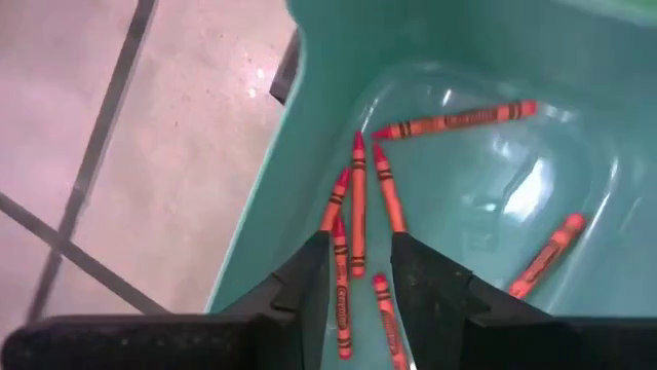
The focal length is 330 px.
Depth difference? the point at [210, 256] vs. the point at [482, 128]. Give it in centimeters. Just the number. 5.8
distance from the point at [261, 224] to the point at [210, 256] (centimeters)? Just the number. 10.9
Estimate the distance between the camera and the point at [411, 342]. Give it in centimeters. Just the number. 8.7
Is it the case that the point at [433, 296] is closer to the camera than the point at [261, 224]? Yes
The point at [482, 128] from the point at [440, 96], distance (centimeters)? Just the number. 3.2
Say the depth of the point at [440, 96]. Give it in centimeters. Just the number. 20.1
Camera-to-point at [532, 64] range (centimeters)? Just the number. 16.5
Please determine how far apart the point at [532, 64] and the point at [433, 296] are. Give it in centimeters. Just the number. 14.9
